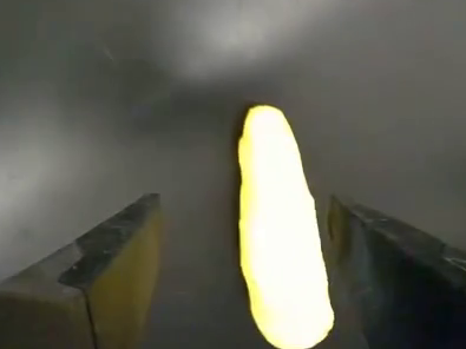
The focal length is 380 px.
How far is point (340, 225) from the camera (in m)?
0.10
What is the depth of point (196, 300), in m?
0.22
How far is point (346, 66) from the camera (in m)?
0.19
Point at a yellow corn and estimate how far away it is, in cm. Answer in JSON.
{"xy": [281, 236], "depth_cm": 17.7}
